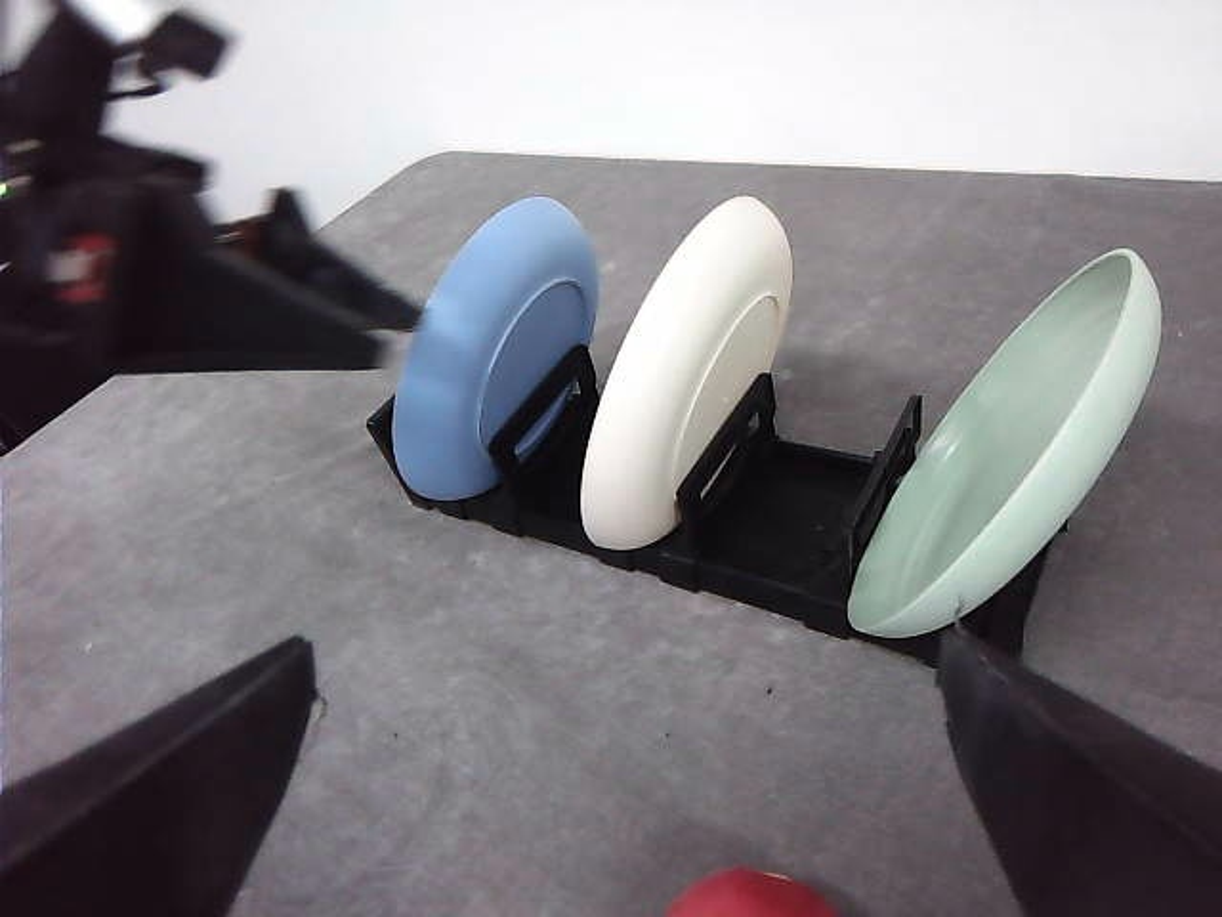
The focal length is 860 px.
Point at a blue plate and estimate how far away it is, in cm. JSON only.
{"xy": [510, 306], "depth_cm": 47.8}
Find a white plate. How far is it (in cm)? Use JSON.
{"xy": [707, 329], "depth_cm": 40.0}
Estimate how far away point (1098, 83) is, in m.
0.650
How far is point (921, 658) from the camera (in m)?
0.425
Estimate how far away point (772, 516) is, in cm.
51.7
